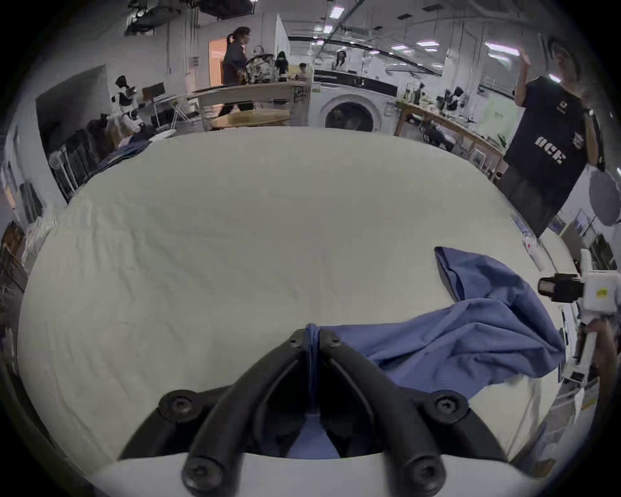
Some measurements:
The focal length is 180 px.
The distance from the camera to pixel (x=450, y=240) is 300 millimeters.
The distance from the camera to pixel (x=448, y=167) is 586 millimeters.
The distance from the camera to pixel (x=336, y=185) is 366 millimeters.
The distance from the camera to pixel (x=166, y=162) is 409 millimeters.
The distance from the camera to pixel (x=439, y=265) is 260 millimeters.
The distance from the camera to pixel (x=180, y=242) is 238 millimeters.
